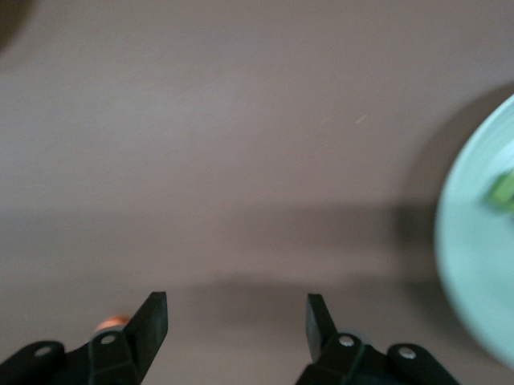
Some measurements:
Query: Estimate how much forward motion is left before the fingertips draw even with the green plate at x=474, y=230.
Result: The green plate at x=474, y=230: 4.1 centimeters.
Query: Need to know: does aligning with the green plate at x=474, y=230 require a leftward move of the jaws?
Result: no
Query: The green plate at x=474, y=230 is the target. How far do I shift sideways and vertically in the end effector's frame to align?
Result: Move the gripper 15.2 centimeters right and 3.1 centimeters up.
